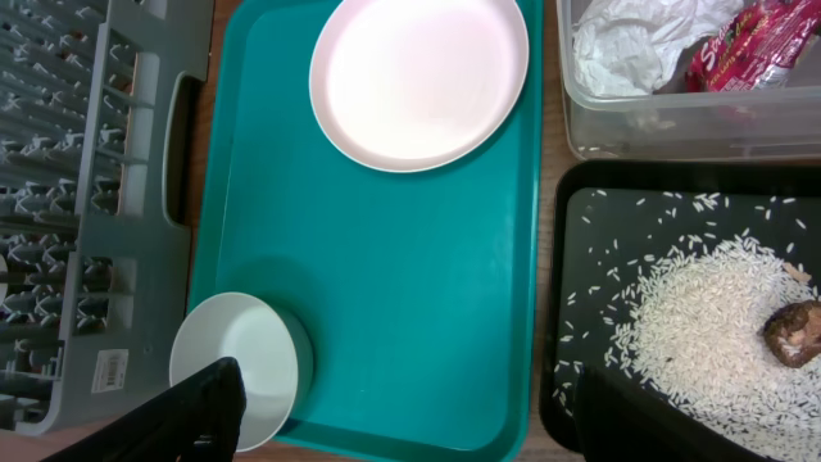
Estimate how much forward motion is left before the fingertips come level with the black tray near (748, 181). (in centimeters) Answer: 19.1 centimeters
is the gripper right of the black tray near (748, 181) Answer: no
